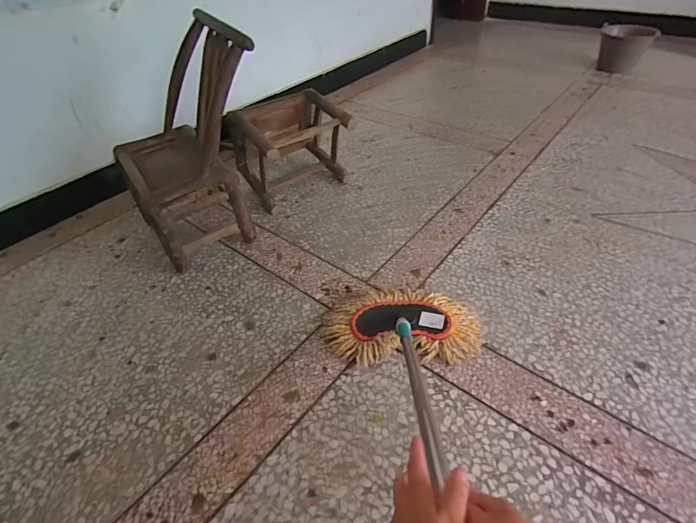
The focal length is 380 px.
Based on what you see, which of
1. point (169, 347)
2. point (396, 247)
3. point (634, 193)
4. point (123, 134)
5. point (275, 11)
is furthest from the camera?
point (275, 11)

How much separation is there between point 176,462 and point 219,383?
0.19 m

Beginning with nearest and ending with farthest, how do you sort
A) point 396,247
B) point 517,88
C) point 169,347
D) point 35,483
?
1. point 35,483
2. point 169,347
3. point 396,247
4. point 517,88

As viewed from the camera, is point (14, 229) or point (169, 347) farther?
point (14, 229)

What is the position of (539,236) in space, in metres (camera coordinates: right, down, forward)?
(0.659, -0.087, 1.298)

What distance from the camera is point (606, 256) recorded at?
3.998 feet

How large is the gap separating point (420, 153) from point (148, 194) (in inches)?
47.59

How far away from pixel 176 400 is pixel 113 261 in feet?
2.23

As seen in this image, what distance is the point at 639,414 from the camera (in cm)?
84.0

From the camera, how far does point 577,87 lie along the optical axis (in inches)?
93.49

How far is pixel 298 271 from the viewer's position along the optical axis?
1.22 metres

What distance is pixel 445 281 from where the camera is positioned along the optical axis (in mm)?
1148

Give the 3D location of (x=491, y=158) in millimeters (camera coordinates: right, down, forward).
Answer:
(657, -470, 1725)

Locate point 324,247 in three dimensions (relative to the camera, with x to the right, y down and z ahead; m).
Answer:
(-0.080, -0.047, 1.299)

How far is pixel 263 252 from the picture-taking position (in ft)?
4.27

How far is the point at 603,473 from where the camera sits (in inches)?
29.66

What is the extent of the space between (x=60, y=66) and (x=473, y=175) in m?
1.65

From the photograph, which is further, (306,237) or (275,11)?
(275,11)

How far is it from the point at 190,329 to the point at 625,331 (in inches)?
46.73

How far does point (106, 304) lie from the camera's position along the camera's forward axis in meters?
1.19

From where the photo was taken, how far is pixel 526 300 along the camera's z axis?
108.7 centimetres

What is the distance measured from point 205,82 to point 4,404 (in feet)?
3.40

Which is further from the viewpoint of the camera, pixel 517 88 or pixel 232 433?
pixel 517 88
